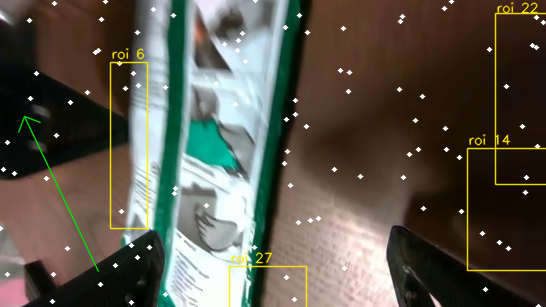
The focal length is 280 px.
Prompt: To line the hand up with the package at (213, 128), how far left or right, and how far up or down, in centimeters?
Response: 2.9 to the left, 2.4 up

